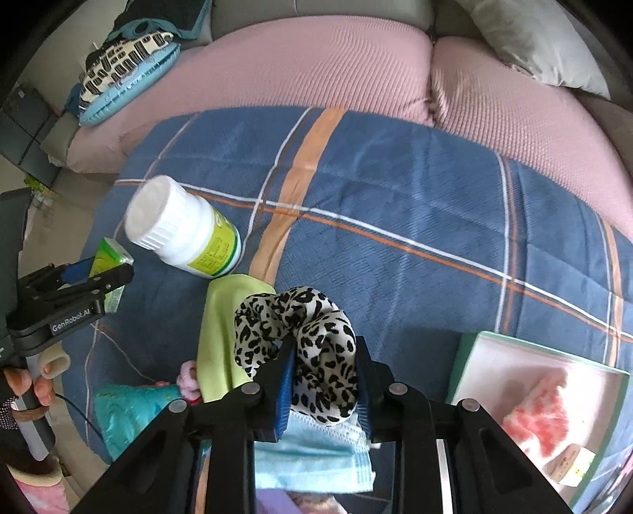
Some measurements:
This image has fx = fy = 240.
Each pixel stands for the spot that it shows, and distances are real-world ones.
Operator: How far is it from pixel column 170, row 212 over to pixel column 370, row 428?
Robot: Approx. 15.1 cm
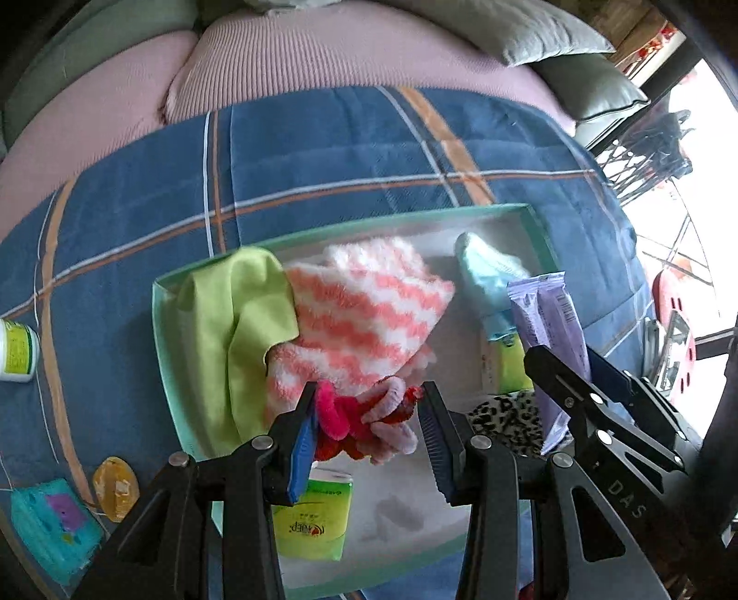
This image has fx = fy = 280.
Operator: How far is it from pixel column 386, row 502 over to pixel column 237, row 389?
Robot: Approx. 12.0 cm
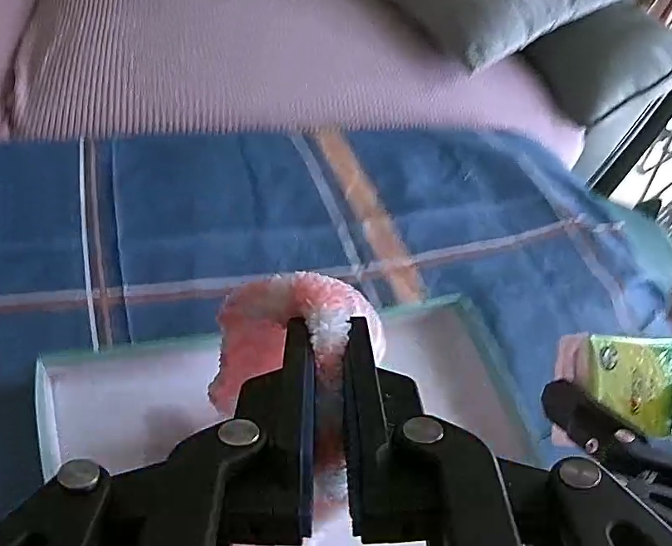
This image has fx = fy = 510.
Operator: How far is it from pixel column 270, row 361 over to pixel column 68, row 249?
Robot: Approx. 26.3 cm
